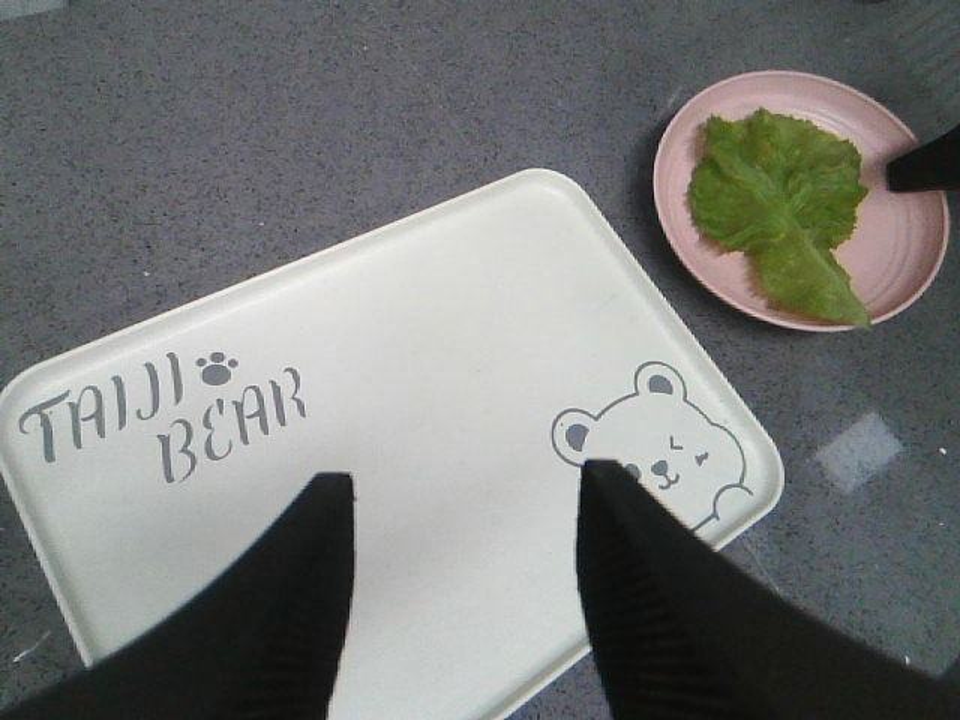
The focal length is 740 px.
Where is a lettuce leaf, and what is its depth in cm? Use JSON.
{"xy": [777, 191], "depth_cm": 54.0}
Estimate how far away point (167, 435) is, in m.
0.389
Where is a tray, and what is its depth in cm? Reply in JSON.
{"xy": [485, 344], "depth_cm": 45.6}
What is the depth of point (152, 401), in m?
0.395
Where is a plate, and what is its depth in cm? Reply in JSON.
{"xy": [891, 255], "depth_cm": 56.0}
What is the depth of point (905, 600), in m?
0.453
